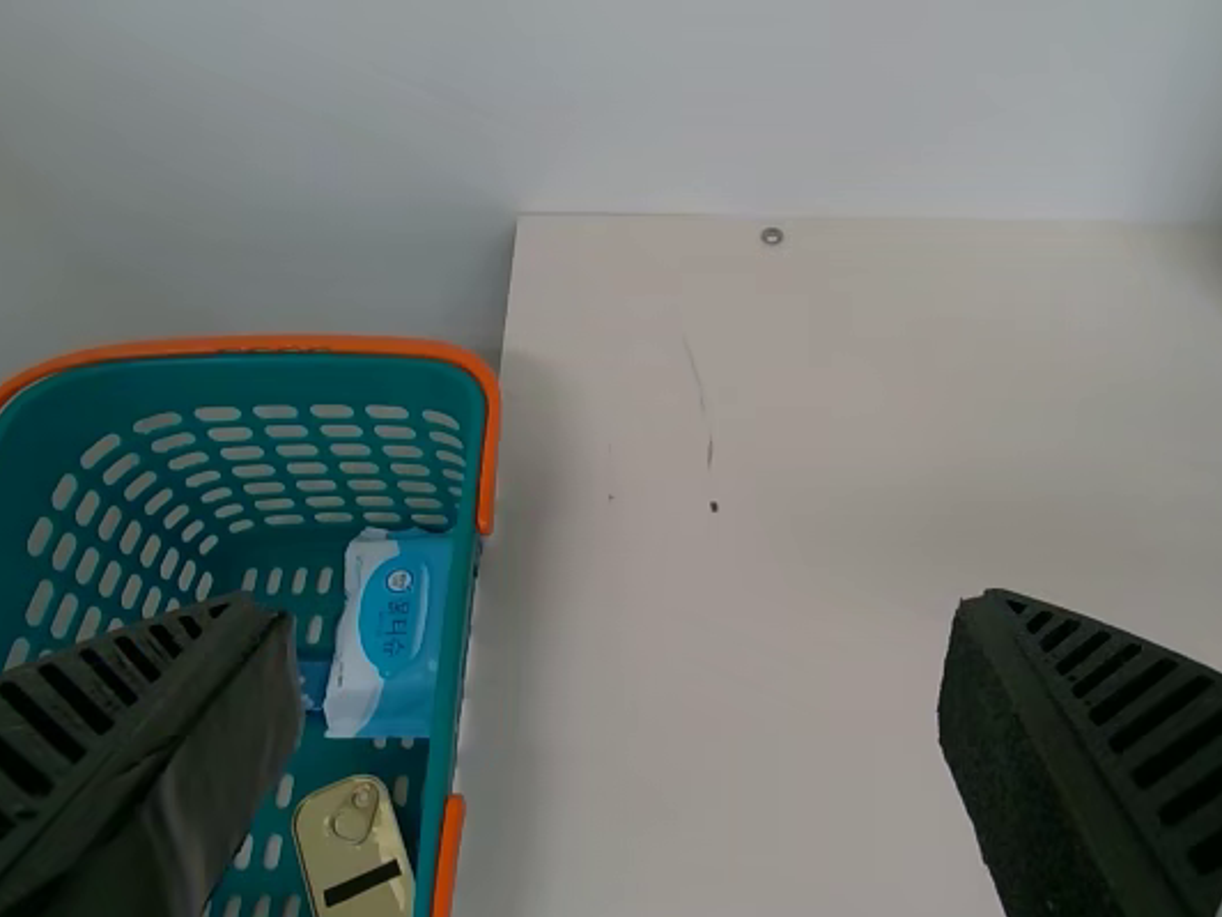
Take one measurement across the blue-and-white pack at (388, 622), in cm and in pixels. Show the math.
True span ≈ 13.3 cm
Edge pixels: (375, 737), (400, 531)
Apparent span = √((400 − 375)² + (737 − 531)²) = 208 px
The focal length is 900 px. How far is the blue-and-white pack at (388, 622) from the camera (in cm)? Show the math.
Distance = focal length × true span ÷ apparent span = 900 × 13.3 ÷ 208 = 57.5 cm
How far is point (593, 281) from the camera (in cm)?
57.6
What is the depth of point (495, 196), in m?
0.585
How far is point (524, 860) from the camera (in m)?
0.419
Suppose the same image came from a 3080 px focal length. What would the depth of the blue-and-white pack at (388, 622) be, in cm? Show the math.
Distance = focal length × true span ÷ apparent span = 3080 × 13.3 ÷ 208 = 196.9 cm
